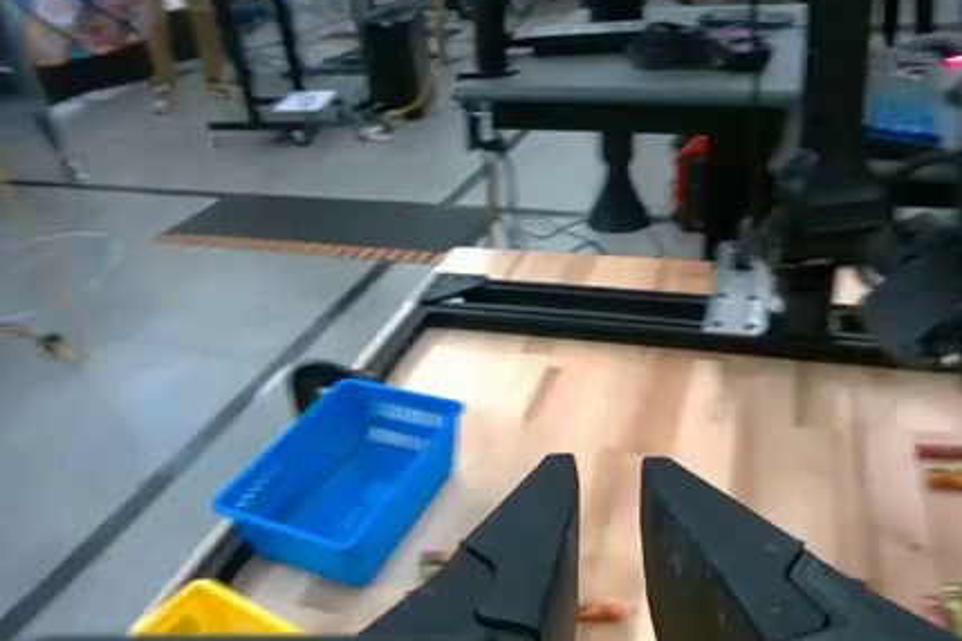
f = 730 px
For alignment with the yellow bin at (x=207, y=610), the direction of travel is left.
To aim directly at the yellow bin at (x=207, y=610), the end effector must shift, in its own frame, down.
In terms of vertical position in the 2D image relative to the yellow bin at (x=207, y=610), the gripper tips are further up.
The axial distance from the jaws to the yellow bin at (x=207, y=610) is 24.7 cm.
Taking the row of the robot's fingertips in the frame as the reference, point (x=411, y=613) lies below it.
